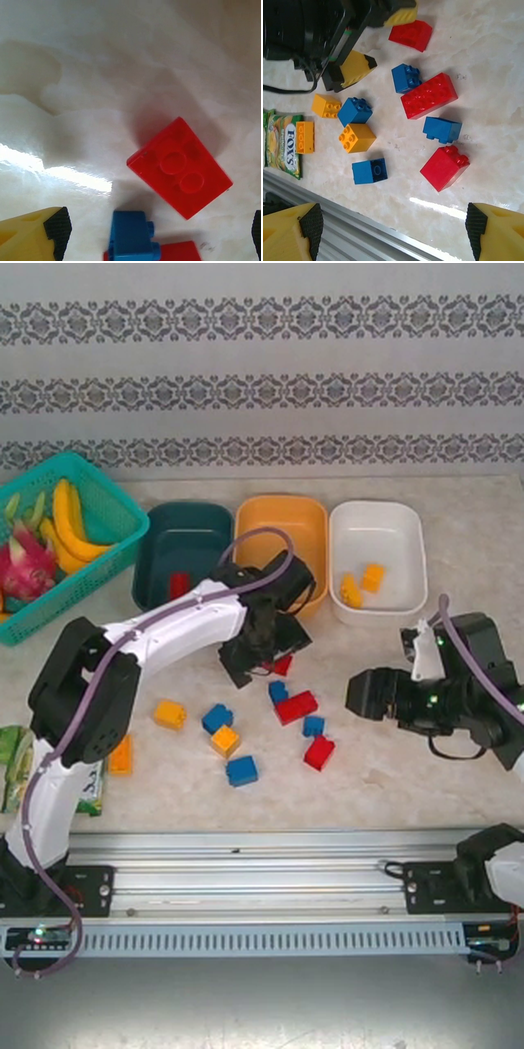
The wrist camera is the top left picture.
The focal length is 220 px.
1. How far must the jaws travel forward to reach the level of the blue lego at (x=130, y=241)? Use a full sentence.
Counting only the direction the gripper points, the blue lego at (x=130, y=241) is ahead of the jaw tips by 0.4 inches.
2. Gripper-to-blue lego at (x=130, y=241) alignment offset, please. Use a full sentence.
To face the blue lego at (x=130, y=241) head-on, the hand should translate 0.6 inches left and 1.1 inches down.
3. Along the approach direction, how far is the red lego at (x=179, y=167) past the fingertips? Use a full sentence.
Moving straight along its axis, the tool tip reaches the level of the red lego at (x=179, y=167) after 0.8 inches.
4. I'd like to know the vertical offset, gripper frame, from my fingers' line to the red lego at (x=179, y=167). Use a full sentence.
In the gripper's frame, the red lego at (x=179, y=167) sits relative to its pointing line, up or down, at 0.5 inches up.
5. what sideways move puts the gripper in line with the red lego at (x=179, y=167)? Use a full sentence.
Laterally, the red lego at (x=179, y=167) lies away from the gripper tips by 0.3 inches right.
